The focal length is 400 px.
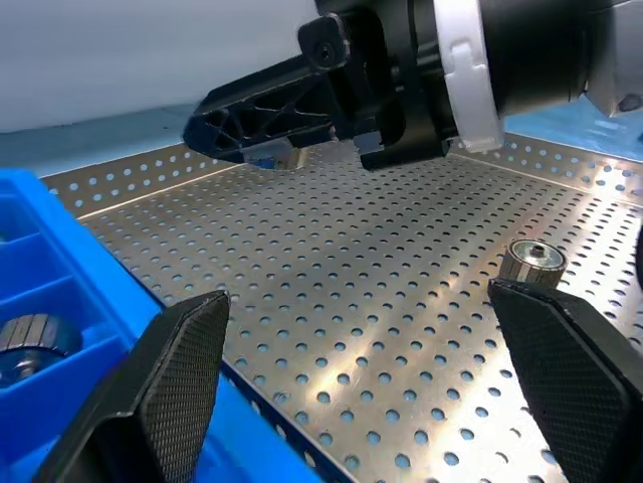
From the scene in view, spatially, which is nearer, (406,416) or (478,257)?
(406,416)

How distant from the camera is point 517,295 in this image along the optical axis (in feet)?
0.303

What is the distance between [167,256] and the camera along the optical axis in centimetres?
34.6

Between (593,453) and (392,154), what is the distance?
9.8cm

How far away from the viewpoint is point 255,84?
13.7 cm

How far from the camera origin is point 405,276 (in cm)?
32.8

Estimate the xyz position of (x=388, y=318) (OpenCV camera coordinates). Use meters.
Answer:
(0.048, 0.053, 0.288)

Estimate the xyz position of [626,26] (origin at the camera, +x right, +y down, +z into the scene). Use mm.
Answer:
(74, -54, 95)

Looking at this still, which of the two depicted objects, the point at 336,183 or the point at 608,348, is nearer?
the point at 608,348

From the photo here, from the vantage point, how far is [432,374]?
24.7 cm

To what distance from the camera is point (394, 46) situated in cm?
11.4

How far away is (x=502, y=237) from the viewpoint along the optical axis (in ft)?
1.245

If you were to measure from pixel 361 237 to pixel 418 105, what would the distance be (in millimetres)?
254

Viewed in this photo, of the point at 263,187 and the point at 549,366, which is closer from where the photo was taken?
the point at 549,366

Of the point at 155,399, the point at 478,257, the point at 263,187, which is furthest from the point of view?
the point at 263,187

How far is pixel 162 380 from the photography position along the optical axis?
2.63 inches

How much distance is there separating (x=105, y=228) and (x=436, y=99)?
0.355 m

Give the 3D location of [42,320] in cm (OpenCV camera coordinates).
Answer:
(-13.5, 3.6, 18.9)

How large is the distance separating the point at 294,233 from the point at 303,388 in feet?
0.567

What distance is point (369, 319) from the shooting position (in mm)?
289

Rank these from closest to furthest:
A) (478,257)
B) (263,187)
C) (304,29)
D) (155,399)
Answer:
(155,399) < (304,29) < (478,257) < (263,187)

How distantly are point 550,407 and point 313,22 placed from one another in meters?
0.114

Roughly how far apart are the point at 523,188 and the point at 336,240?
10.09 inches
